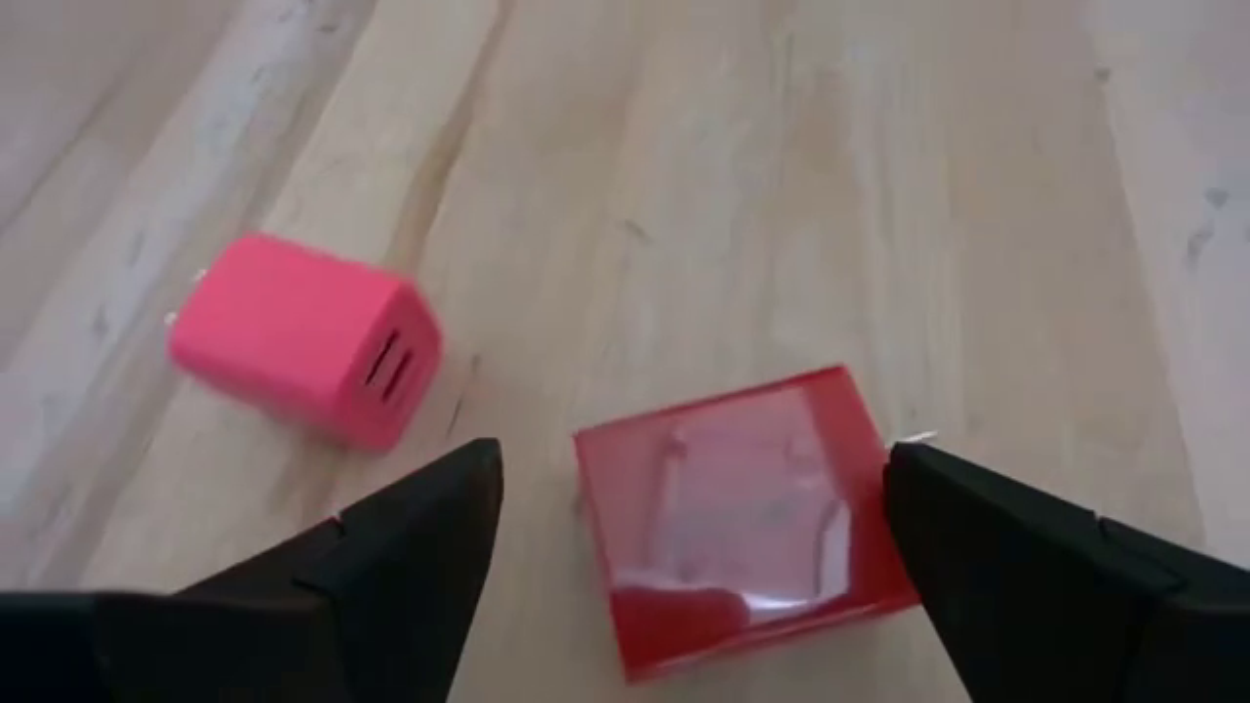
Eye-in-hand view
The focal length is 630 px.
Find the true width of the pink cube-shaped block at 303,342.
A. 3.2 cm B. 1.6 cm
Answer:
A.
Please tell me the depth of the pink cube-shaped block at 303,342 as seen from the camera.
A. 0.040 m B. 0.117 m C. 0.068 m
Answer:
B.
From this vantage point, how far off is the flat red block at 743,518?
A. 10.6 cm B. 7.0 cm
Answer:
A.
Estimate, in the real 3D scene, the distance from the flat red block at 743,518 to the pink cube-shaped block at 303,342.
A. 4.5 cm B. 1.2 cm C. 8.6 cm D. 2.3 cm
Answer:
C.
